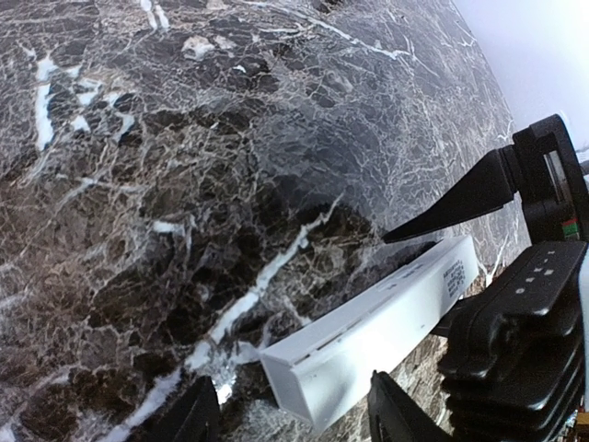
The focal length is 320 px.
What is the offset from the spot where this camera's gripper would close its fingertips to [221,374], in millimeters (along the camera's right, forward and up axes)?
(-26, 11, -1)

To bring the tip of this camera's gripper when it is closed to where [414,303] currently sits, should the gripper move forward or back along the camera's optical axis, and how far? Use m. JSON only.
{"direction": "forward", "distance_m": 0.036}

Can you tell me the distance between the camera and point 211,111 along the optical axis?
0.121 metres

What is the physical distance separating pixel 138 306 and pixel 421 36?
0.353 m

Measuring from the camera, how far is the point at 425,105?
23.6 centimetres

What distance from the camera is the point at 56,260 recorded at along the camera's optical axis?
3.14 inches

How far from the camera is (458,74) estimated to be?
0.322 m

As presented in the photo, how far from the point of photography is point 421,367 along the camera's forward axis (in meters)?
0.168

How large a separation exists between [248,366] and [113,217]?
0.072 metres

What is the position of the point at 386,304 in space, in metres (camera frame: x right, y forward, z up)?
(0.040, 0.119, -0.033)

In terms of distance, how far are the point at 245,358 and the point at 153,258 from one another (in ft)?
0.163

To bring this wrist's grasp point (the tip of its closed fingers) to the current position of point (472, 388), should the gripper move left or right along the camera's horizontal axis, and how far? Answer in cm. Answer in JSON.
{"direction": "right", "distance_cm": 3.2}

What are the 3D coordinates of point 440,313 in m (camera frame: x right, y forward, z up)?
(0.077, 0.142, -0.046)

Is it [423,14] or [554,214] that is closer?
[554,214]

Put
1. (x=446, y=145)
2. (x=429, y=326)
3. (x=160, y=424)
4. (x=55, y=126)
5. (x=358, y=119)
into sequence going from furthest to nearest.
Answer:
(x=446, y=145), (x=358, y=119), (x=429, y=326), (x=55, y=126), (x=160, y=424)

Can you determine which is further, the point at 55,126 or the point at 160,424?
the point at 55,126

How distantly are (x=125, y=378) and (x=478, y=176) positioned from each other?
0.143 metres

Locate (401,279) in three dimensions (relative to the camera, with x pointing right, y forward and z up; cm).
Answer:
(5.6, 14.5, -2.8)

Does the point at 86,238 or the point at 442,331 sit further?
the point at 442,331

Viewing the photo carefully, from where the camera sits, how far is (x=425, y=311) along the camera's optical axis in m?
0.133

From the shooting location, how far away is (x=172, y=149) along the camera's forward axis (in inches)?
4.30

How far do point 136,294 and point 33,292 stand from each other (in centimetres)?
3.5

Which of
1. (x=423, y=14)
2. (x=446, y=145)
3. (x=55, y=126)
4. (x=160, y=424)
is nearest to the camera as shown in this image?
(x=160, y=424)

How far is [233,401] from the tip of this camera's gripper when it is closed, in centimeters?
2.7

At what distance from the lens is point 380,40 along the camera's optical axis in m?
0.219

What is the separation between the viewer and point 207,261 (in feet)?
0.359

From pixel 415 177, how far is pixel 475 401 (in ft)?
0.574
